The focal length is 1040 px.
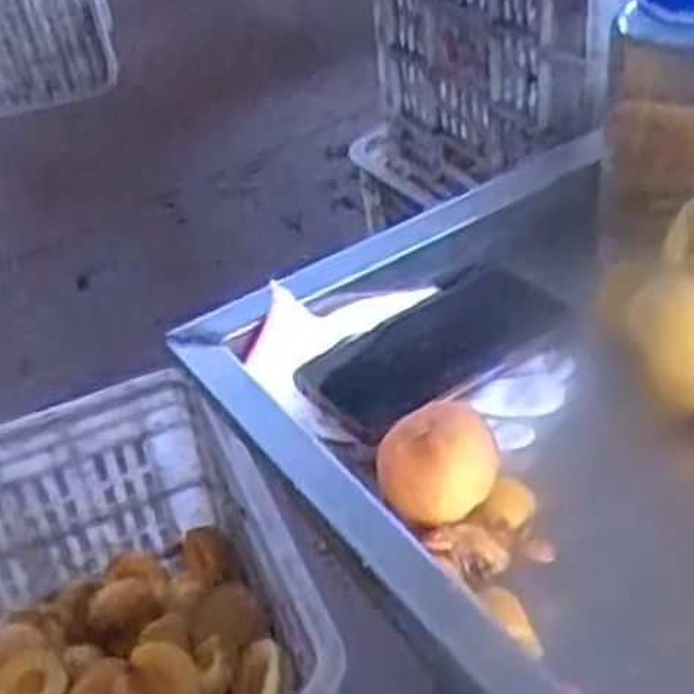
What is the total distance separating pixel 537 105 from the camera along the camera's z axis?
85.7cm

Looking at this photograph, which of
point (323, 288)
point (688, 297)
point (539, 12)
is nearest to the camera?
point (688, 297)

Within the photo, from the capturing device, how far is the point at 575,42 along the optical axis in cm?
78.4

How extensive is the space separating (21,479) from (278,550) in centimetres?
30.2

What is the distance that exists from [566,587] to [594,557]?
2.1 centimetres

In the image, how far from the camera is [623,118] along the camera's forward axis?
62.8cm

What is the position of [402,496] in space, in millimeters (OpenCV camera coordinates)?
(27, 74, 515)

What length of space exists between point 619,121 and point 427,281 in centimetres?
15.2

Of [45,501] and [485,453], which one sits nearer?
[485,453]

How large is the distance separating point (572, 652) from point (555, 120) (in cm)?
48.5

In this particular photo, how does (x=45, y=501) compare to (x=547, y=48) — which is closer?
(x=547, y=48)

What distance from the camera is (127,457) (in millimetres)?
908

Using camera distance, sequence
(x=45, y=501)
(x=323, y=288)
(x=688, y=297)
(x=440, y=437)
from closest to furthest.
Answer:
(x=440, y=437), (x=688, y=297), (x=323, y=288), (x=45, y=501)

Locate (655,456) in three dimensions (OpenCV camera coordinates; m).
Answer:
(0.161, 0.057, 0.544)

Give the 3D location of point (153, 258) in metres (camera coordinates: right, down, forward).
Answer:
(-0.304, -0.140, 1.640)

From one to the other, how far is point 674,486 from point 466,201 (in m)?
0.239

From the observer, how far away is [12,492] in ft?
2.924

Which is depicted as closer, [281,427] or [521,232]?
[281,427]

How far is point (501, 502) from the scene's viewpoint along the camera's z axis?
53.9 cm

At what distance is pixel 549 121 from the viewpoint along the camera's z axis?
2.776ft

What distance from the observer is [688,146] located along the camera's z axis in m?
0.636

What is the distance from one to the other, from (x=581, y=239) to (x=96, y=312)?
3.422 ft

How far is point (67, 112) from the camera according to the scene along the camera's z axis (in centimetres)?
219.2
